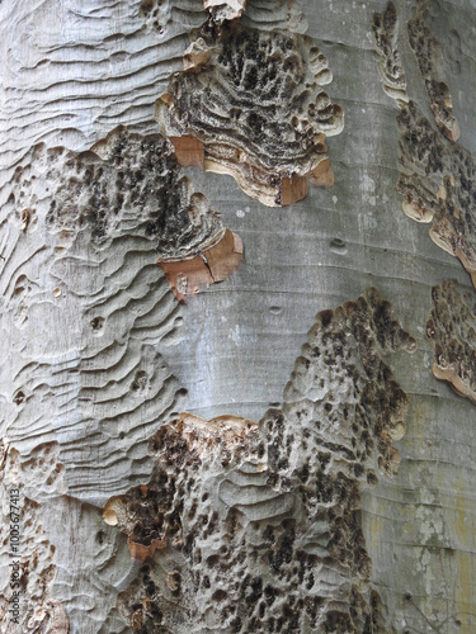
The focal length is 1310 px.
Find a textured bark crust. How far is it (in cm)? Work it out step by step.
Position in the image: (254, 110)
Opposite edges: (189, 47), (329, 185)
Span in the image = sqrt((329 - 189)^2 + (185 - 47)^2) = 197 px
Physical span ≈ 22.0 cm
Depth = focal length * physical span / span in the image = 1310 * 22.0 / 197 = 146.3 cm
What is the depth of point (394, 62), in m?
1.55
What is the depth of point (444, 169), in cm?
158.4
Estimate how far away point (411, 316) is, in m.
1.49
